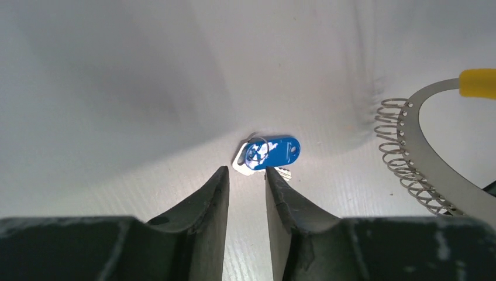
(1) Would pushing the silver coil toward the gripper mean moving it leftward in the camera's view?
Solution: Yes.
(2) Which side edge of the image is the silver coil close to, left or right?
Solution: Right.
